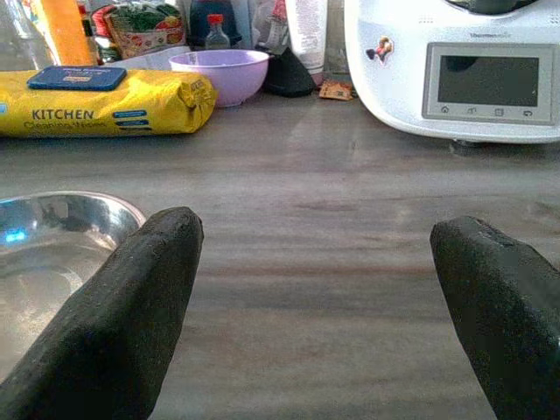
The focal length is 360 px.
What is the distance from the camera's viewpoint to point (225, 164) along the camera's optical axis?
344mm

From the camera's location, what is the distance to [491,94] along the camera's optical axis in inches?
13.56

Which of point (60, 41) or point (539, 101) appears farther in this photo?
point (60, 41)

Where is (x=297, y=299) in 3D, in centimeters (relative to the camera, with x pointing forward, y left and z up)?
(19.4, -1.0, -5.1)

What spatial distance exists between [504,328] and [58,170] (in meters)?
0.38

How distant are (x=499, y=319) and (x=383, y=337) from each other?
0.11m

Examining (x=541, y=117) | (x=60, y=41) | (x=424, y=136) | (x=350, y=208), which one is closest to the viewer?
(x=350, y=208)

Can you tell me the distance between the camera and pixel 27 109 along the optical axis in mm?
363

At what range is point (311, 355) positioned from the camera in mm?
165

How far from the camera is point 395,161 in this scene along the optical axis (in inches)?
13.62

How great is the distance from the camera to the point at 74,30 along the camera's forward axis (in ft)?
1.63

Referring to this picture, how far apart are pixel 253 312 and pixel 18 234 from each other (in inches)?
6.20

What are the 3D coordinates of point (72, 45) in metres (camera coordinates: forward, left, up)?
(0.500, 0.290, 0.227)

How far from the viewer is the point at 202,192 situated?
11.71 inches

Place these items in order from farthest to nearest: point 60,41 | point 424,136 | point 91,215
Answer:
point 60,41 → point 424,136 → point 91,215

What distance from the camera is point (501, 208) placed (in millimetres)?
272

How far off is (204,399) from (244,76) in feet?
1.38

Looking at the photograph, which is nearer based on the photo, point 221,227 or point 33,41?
point 221,227

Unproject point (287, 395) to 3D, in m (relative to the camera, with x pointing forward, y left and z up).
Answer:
(0.149, -0.004, -0.079)

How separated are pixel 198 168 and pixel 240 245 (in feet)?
0.42

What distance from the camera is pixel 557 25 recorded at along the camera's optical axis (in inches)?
13.49

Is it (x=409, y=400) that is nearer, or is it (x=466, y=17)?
(x=409, y=400)

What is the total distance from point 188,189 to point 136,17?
359mm
